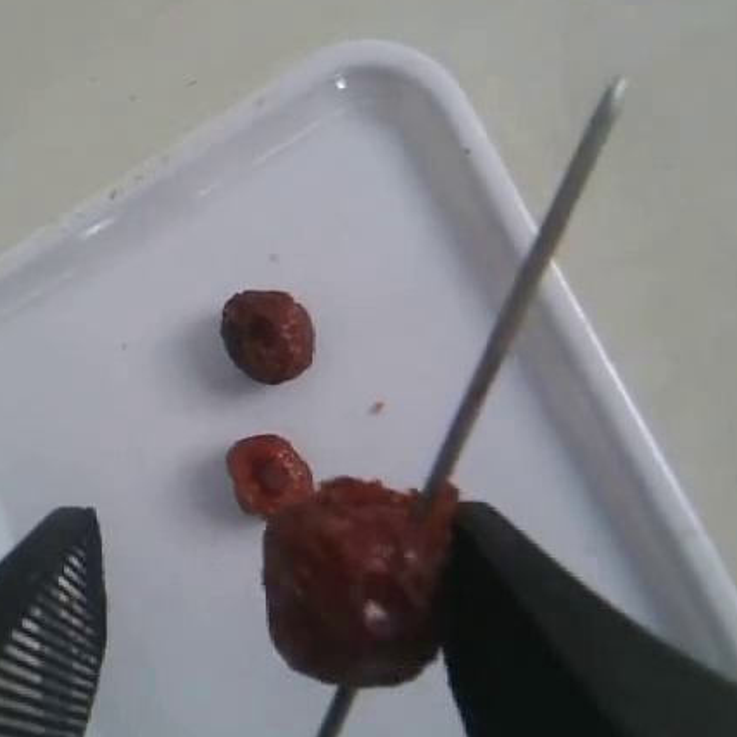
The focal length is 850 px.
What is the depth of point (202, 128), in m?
0.238
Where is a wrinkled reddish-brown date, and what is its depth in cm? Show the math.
Location: (352, 566)
Opposite edges: (349, 685), (363, 480)
Span in pixels = √((363 - 349)² + (685 - 480)²) = 205 px
Real span ≈ 2.5 cm
Depth = focal length · real span / span in pixels = 850 · 2.5 / 205 = 10.4 cm
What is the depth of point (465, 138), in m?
0.216
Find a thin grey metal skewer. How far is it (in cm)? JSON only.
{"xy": [535, 261], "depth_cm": 21.3}
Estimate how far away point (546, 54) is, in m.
0.217
